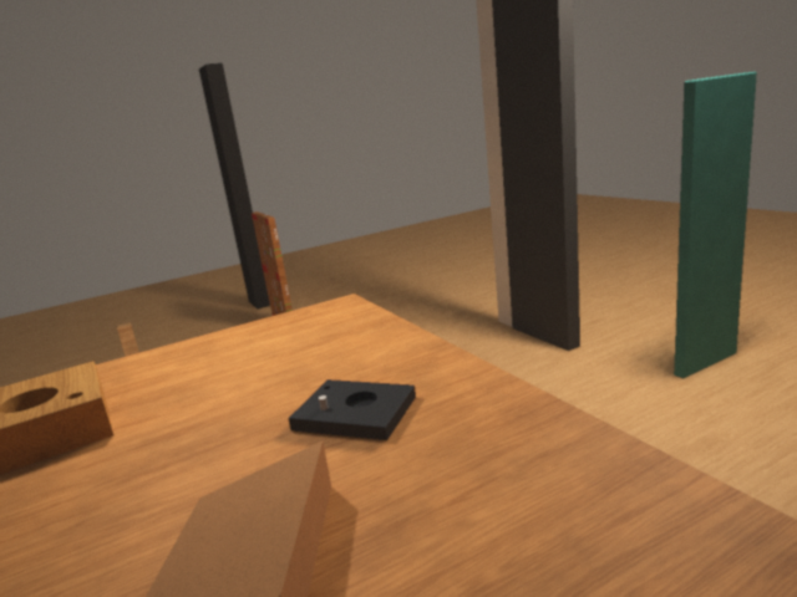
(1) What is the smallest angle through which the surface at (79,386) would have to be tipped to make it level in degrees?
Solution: 1
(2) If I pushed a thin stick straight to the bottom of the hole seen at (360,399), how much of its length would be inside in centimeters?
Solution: 0.9
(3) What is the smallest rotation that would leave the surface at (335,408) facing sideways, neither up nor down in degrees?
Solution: 90
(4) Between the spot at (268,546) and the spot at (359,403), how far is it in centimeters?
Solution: 23.0
